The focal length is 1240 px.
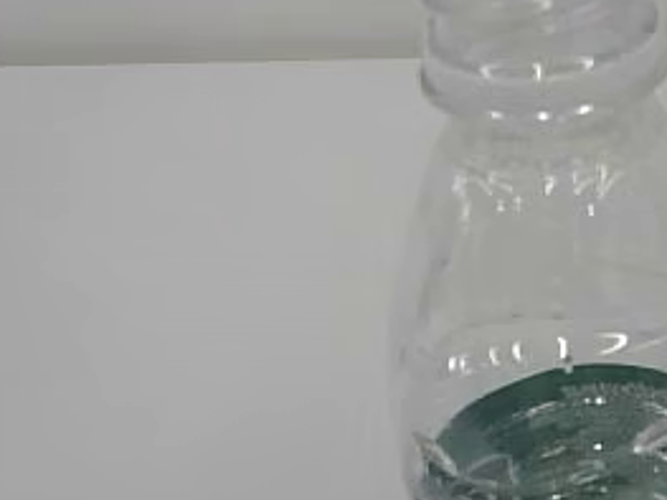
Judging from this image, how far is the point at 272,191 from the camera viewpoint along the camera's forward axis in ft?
1.519

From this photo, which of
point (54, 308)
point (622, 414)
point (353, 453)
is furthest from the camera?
point (54, 308)

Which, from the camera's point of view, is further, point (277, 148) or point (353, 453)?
point (277, 148)

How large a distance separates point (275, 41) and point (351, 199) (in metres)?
0.145

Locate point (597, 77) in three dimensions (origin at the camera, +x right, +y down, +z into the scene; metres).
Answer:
(0.034, -0.023, 0.160)

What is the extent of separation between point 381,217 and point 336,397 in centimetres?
9.6

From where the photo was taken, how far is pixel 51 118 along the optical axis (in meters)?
0.546

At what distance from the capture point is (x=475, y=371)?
179 mm

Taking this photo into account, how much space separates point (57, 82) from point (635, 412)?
445mm

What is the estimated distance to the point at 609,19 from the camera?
0.522ft

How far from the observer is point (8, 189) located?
499 millimetres

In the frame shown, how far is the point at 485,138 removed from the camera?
0.544 feet

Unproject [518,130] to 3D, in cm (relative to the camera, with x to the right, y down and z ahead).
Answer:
(2.4, -1.6, 16.3)

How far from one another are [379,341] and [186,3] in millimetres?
248

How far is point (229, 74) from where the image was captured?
0.555 metres

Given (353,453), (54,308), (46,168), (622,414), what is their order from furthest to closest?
(46,168) > (54,308) > (353,453) > (622,414)

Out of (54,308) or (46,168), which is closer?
(54,308)

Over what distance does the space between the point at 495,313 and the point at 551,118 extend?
1.24 inches

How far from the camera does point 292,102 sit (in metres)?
0.523

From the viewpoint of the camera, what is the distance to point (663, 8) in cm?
51.1

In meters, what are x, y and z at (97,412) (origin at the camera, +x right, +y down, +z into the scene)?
(-0.068, 0.047, 0.372)

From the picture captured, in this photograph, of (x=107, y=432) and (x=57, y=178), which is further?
(x=57, y=178)
